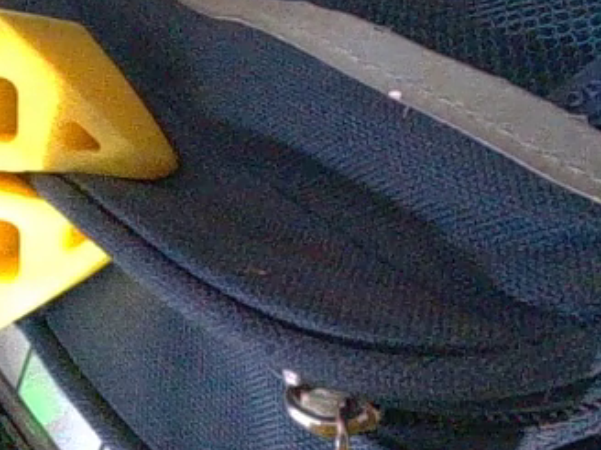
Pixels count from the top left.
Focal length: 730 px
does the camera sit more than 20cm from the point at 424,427 no
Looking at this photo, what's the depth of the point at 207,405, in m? approximately 0.126m
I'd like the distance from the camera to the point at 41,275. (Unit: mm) approximately 125mm
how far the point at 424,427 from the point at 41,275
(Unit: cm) approximately 7.1cm
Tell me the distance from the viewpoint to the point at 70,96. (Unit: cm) approximately 11.8cm
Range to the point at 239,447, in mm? approximately 120mm
